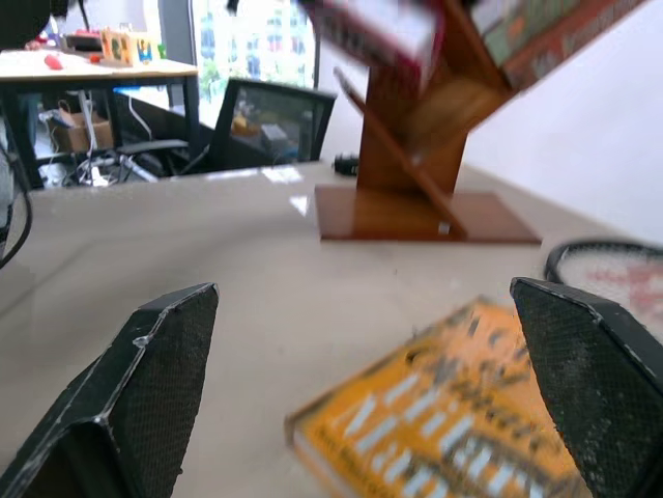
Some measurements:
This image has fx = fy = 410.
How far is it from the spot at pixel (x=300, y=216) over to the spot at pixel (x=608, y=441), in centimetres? About 50.0 centimetres apart.
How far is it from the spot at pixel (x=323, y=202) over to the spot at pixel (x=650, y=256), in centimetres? About 42.6 centimetres apart.
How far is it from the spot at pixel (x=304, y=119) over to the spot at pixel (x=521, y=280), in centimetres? About 104.1 centimetres apart.
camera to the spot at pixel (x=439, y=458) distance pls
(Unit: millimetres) Its depth is about 219 millimetres.
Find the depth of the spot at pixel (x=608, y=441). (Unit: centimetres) I'd estimate 6.8 centimetres.
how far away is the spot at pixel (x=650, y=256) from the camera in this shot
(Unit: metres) Roughly 0.508 metres from the viewpoint.
